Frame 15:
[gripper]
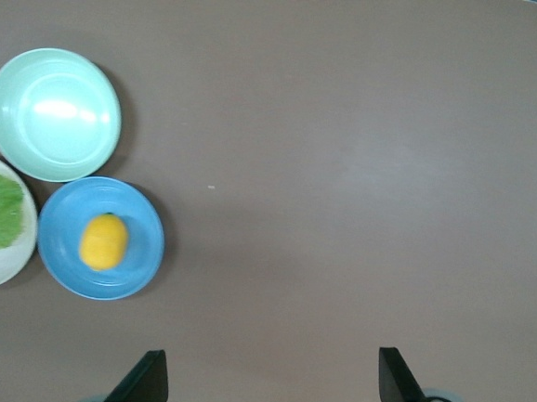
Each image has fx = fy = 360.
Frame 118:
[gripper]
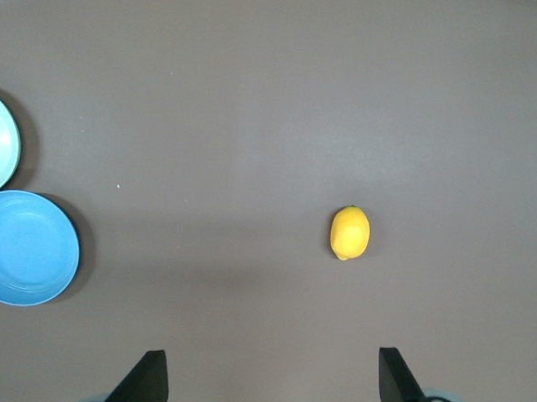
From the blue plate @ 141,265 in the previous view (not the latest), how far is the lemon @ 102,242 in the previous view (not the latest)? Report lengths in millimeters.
75
